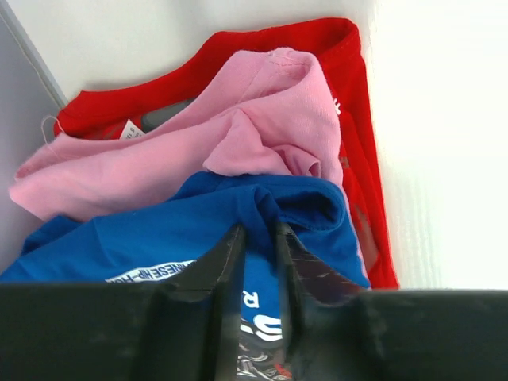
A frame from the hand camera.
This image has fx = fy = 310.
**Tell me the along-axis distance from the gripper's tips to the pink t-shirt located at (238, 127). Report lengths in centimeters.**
3.7

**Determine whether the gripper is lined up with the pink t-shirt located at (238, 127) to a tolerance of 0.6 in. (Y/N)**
N

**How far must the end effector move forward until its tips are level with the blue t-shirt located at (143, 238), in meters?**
0.010

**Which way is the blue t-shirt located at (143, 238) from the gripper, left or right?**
left

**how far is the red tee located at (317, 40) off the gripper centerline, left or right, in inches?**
right: 1.1

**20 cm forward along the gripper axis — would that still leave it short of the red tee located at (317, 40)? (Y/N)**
N

